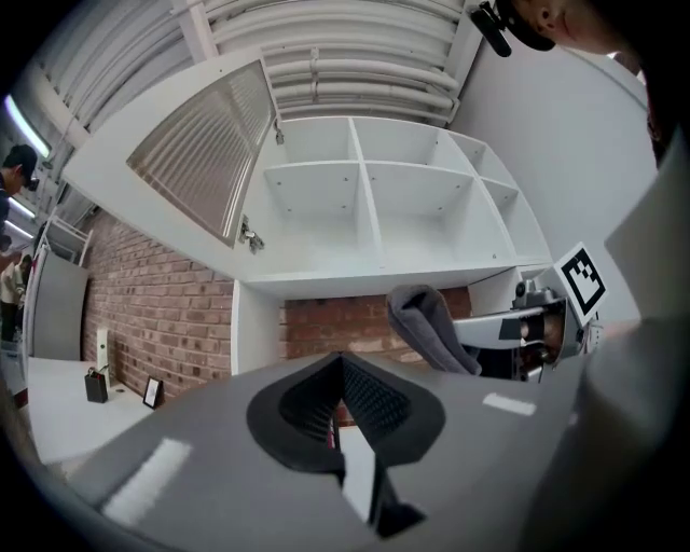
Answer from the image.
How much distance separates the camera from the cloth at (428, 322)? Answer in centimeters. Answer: 12.7
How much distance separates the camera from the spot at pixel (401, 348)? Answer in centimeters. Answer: 54.8
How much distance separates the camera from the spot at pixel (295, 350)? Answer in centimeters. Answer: 53.1
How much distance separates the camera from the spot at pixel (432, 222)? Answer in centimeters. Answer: 63.4
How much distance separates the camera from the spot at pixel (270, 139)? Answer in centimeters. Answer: 40.5
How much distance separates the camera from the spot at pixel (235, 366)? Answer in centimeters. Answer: 24.0
